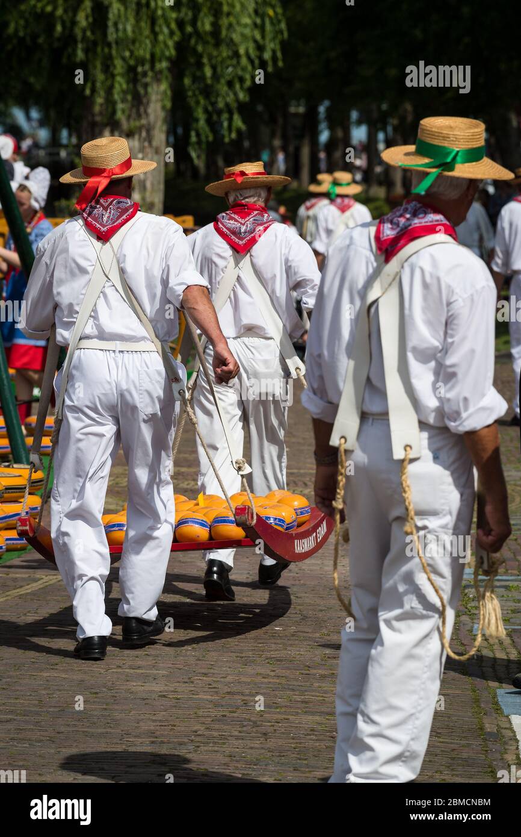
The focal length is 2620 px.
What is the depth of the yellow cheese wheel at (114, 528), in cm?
1271.9
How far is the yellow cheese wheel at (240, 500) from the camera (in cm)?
1407.8
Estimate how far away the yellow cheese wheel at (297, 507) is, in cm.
1413.3
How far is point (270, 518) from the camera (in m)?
13.41
